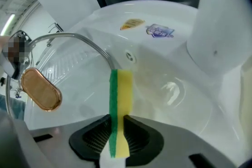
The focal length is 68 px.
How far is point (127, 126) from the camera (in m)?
0.088
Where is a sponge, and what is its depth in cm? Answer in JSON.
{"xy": [120, 103], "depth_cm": 10.3}
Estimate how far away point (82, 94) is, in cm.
19.0
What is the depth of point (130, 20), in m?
0.103
